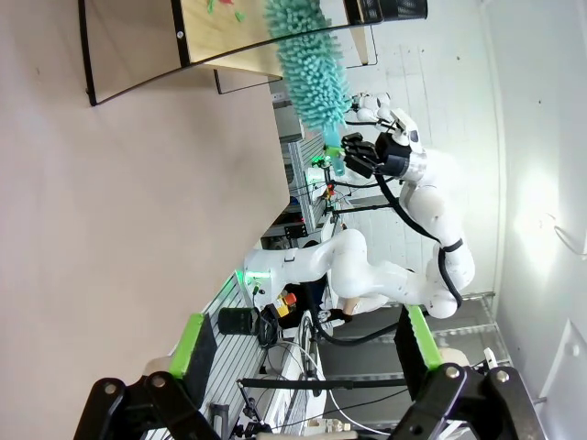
The shelf at (230,38) and the surface at (530,361): distance? Round it. Don't use digits. -> Three hundred thirty-seven centimetres.
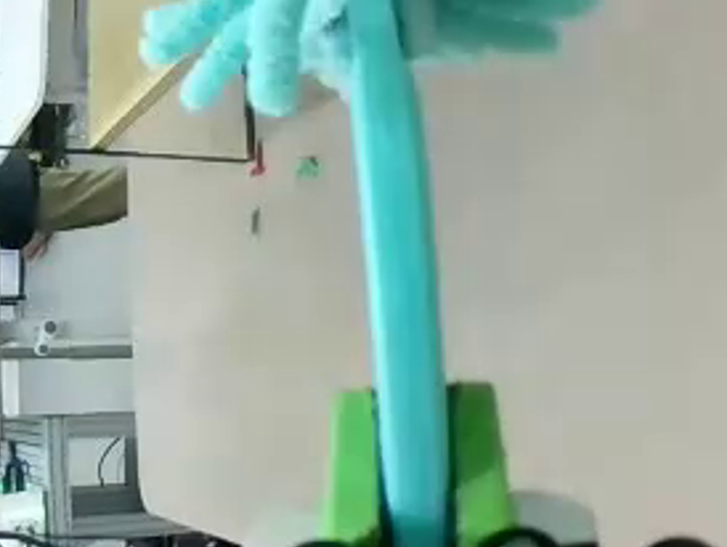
The surface at (35,519) and the surface at (494,341): distance? Round it. Don't use digits. -> Two hundred two centimetres.
